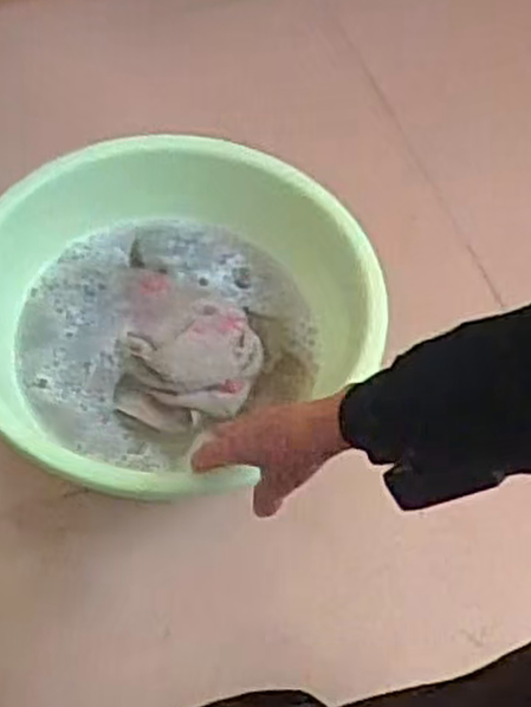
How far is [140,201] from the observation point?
91.2 cm

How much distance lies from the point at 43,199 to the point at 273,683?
505 millimetres

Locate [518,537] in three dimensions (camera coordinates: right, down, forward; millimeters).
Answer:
(218, 160, 791)

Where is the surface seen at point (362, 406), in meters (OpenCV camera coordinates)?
(0.057, 0.031, 0.538)

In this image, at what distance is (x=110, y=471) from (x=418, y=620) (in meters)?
0.30

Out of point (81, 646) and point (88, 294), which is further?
point (88, 294)

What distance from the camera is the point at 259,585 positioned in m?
0.76

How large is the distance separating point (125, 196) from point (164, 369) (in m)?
0.19

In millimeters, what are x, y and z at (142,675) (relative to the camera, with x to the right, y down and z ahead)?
(-101, 267, 721)

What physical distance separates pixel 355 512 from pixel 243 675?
0.17 m

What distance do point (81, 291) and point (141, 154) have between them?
0.14 meters

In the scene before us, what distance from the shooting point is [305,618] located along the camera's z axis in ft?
2.50

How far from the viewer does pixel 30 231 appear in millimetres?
894

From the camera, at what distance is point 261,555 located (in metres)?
0.77

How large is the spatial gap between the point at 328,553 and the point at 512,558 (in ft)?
0.52

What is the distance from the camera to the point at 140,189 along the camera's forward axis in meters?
0.90

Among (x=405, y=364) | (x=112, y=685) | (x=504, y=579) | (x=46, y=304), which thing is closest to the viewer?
(x=405, y=364)

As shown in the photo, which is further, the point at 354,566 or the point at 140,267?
the point at 140,267

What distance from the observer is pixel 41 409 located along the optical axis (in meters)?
0.81

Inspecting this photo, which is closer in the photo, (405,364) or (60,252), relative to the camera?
(405,364)

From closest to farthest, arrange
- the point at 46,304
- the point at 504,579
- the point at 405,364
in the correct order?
the point at 405,364 → the point at 504,579 → the point at 46,304

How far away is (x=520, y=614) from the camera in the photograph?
78.0 centimetres

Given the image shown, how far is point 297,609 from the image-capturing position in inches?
30.08
